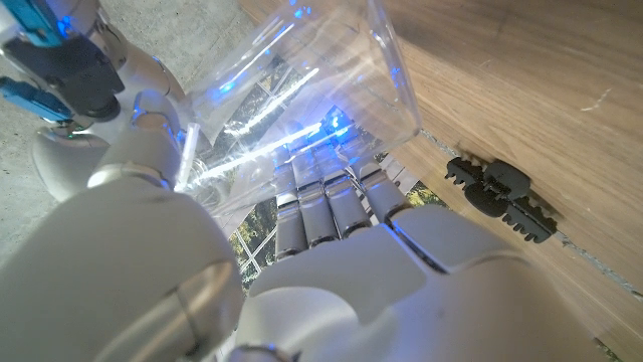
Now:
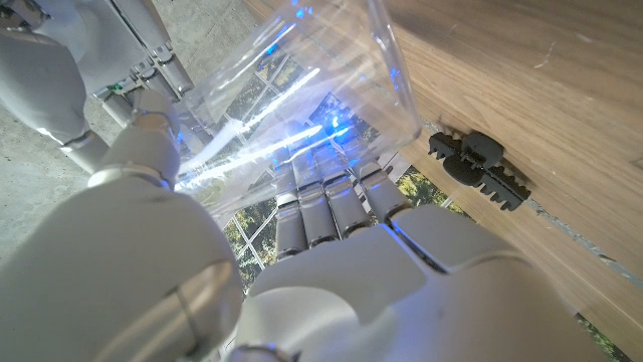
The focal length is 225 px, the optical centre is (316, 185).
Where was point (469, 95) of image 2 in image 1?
[496, 126]
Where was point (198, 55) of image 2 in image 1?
[202, 67]
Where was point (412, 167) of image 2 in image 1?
[420, 183]
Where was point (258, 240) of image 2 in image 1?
[261, 255]
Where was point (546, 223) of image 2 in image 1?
[571, 254]
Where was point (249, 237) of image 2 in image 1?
[252, 252]
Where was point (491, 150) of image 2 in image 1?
[517, 181]
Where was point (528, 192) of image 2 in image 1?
[555, 223]
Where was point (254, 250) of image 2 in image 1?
[257, 265]
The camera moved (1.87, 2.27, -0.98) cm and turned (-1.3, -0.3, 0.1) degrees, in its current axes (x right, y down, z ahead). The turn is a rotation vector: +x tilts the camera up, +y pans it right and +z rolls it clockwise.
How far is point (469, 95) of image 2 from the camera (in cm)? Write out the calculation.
Same point in image 1: (496, 126)
Lens distortion: small
Corrected for the turn = (496, 126) rotated by (1.3, 0.3, -0.1) degrees = (499, 120)
Parallax in x = 499 - 469 = 30 px
Pixels from centre = 499 - 316 = 183 px
Depth = (focal length · move right - pixels from centre · move ahead) / parallax = (225 · 1.87 - 183 · (-0.98)) / 30 = (420.75 - (-179.34)) / 30 = 600.09 / 30 = 20.0 cm
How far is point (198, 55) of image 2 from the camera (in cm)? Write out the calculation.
Same point in image 1: (202, 67)
Lens distortion: small, but non-square pixels can throw off triangulation
Depth by eye ≈ 75.3 cm
